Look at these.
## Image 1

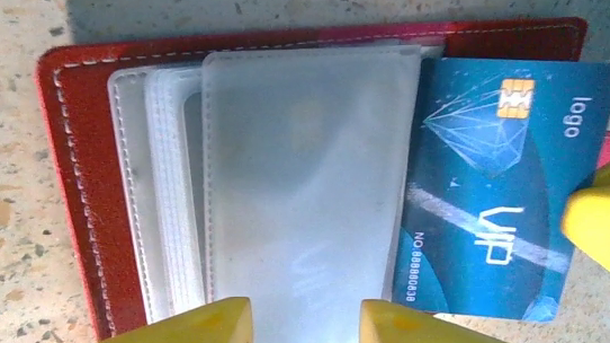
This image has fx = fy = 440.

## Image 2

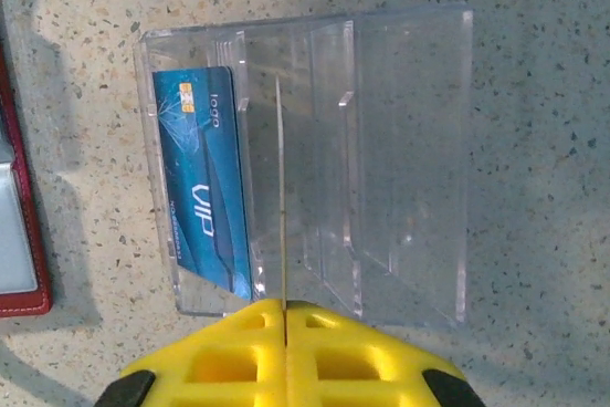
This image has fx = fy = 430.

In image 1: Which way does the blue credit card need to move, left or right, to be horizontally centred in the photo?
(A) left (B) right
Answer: A
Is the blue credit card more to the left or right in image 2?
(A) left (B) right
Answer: A
